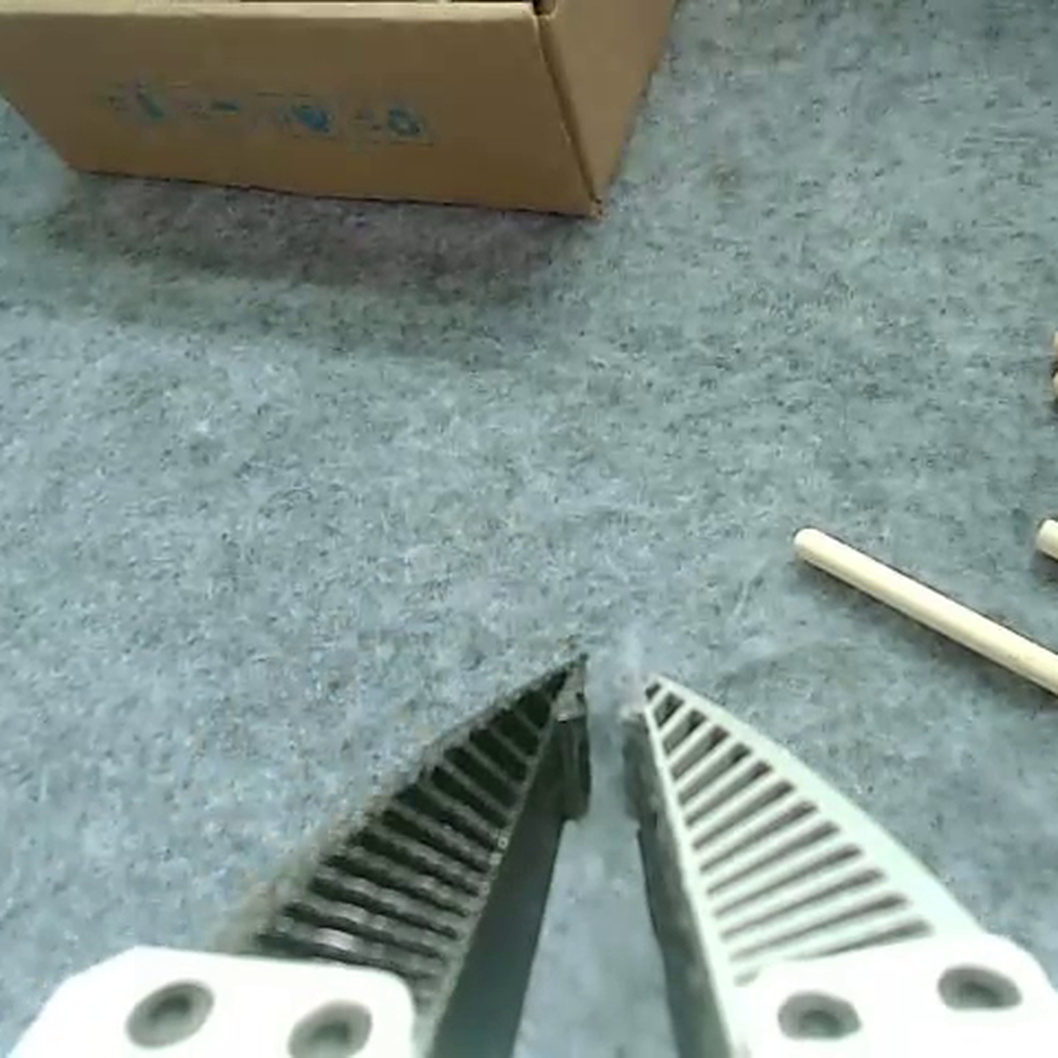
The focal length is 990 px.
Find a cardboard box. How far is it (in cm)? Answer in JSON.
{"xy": [366, 54], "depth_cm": 18.9}
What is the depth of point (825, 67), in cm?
22.4
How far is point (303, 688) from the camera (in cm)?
18.0
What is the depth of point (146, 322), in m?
0.227
